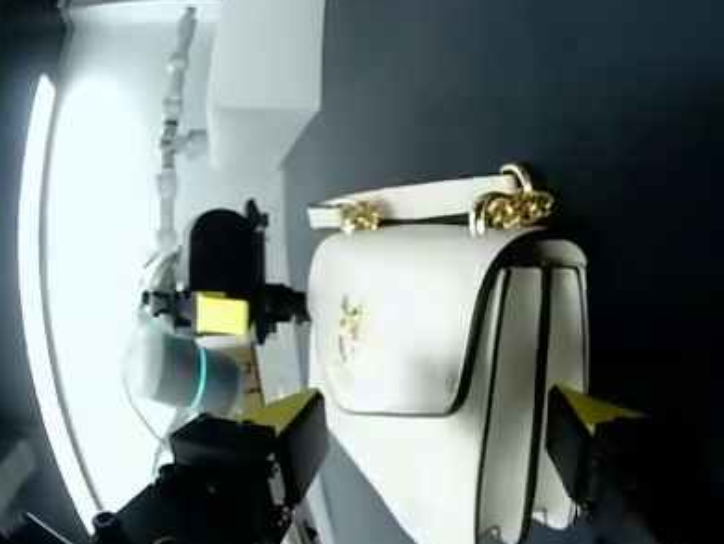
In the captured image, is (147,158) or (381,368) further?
(147,158)

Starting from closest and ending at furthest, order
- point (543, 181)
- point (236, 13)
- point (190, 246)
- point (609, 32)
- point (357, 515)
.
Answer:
1. point (609, 32)
2. point (543, 181)
3. point (190, 246)
4. point (236, 13)
5. point (357, 515)

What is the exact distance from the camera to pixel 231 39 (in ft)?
1.331

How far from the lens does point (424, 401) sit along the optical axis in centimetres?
12.7

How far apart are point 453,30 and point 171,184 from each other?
202.6 centimetres

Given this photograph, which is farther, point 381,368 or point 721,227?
point 381,368

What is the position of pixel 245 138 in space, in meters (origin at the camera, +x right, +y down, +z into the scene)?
(-0.178, -0.193, 0.544)

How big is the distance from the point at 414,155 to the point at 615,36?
0.505ft

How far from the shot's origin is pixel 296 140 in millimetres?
590

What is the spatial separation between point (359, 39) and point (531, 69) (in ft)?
0.804

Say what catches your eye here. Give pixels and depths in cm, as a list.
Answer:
- bag [414,344]: 13.7 cm

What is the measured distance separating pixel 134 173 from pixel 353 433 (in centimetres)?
295.5

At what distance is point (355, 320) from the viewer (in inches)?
7.48

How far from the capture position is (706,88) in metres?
0.071

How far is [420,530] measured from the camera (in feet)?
0.464

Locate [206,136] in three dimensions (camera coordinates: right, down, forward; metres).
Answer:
(-0.849, -0.690, 1.892)

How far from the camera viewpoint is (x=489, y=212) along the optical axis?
132 mm

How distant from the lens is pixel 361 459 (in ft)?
0.656
